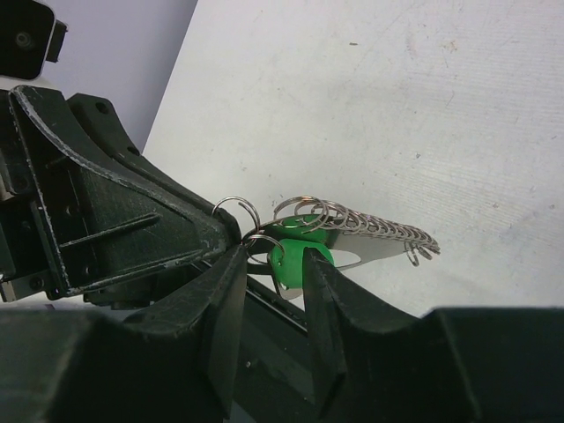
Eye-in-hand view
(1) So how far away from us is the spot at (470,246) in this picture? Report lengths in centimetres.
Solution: It's roughly 33.9 centimetres from the lens.
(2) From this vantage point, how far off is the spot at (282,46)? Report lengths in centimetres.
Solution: I'd estimate 53.4 centimetres.
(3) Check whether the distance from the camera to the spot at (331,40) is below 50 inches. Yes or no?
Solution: Yes
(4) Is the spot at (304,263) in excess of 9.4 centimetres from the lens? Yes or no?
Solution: Yes
